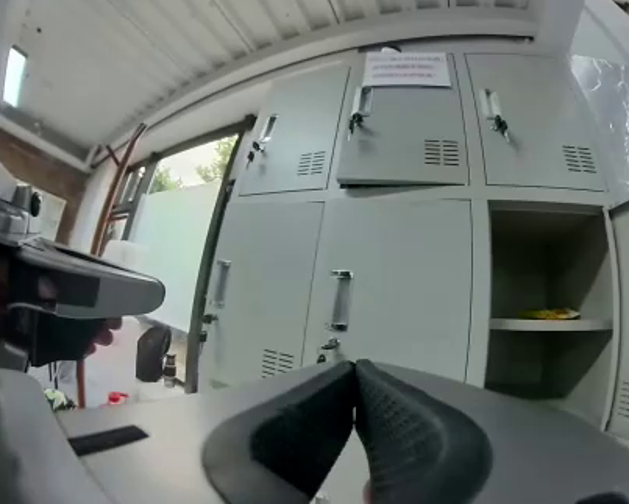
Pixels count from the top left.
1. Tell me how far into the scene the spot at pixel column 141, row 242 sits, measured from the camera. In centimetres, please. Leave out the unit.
249.6
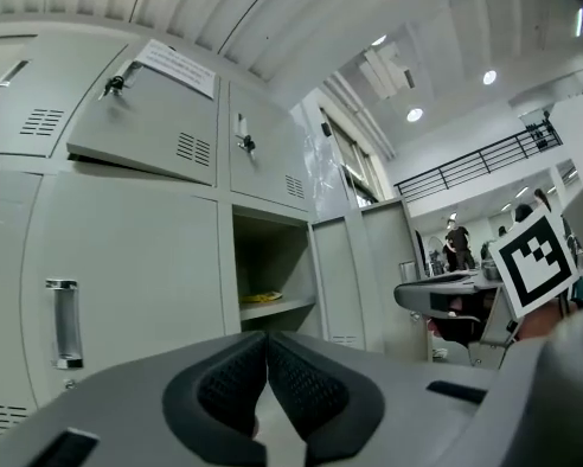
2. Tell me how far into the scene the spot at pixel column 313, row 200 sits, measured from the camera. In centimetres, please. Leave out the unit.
56.9
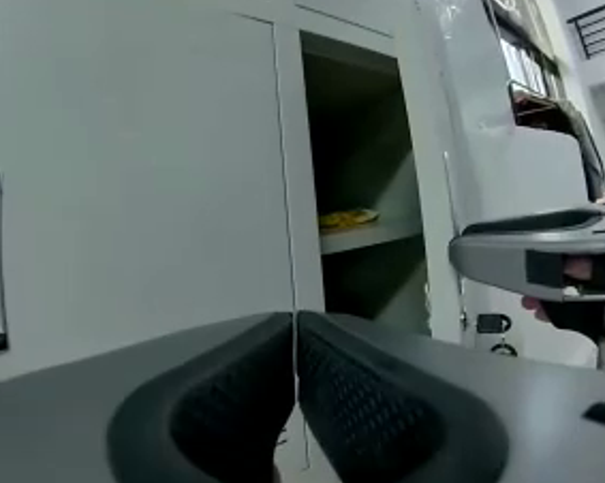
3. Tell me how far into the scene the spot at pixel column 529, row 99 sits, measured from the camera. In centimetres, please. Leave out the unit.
167.5
